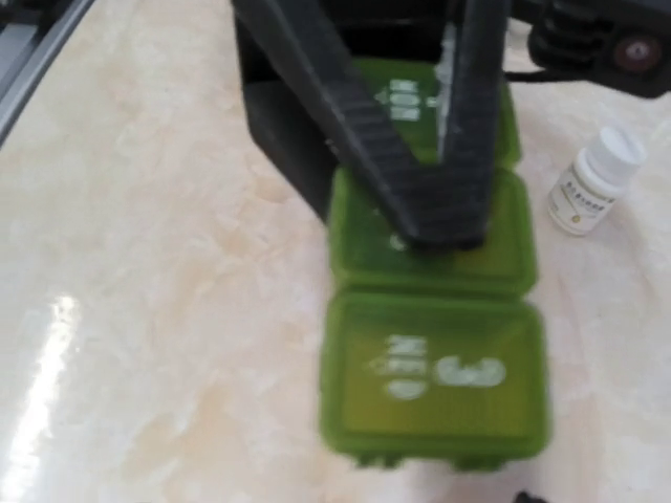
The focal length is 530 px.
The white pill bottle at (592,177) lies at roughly 261 millimetres from the camera.
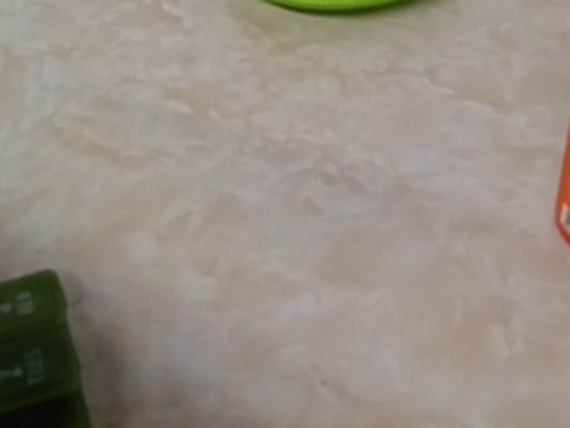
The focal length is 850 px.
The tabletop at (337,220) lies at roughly 360 millimetres from the camera.
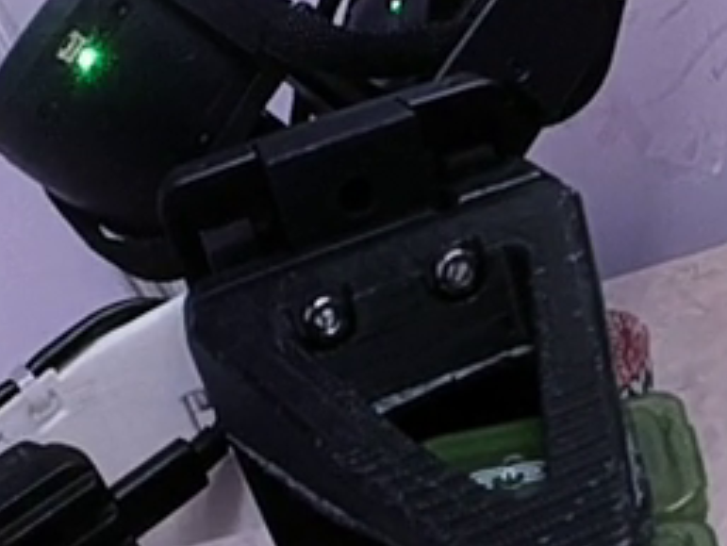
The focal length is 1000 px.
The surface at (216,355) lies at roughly 150 millimetres from the camera.
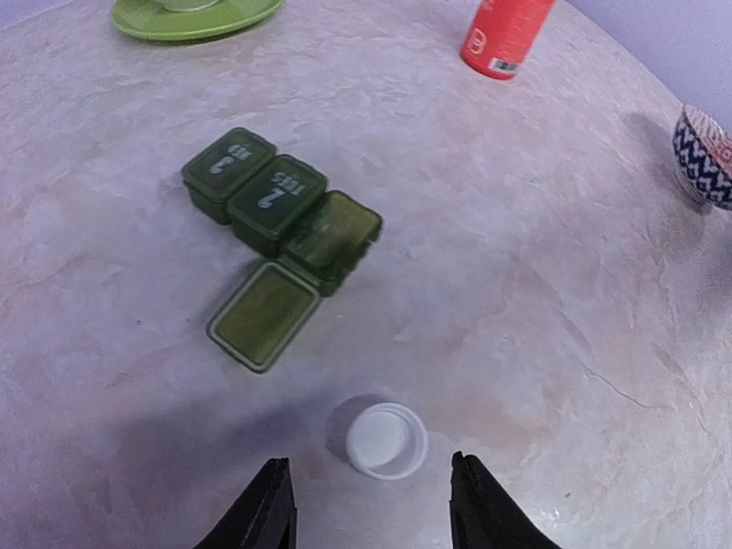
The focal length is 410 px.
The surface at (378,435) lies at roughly 148 millimetres from the camera.
